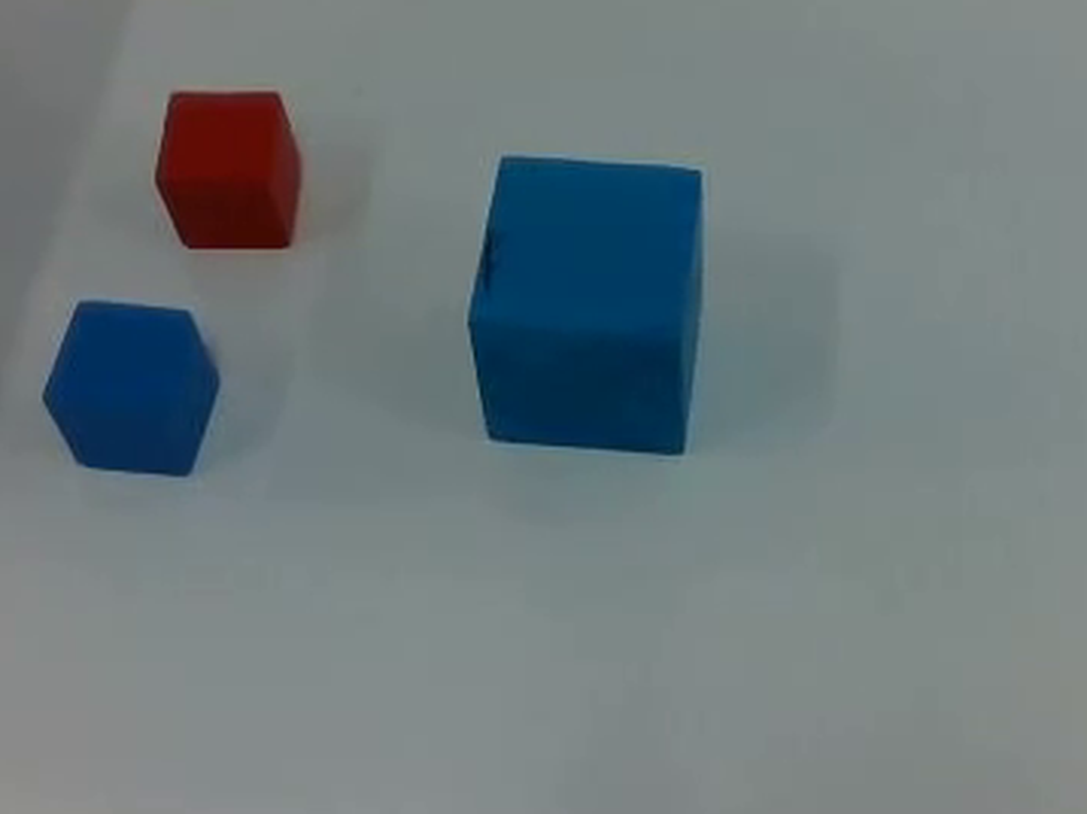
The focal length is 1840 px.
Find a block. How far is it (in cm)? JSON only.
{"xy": [229, 156], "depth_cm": 47.5}
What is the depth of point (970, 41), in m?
0.542
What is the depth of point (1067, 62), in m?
0.537
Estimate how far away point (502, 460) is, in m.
0.449
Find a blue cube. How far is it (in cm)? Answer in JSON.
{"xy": [587, 299], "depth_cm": 41.3}
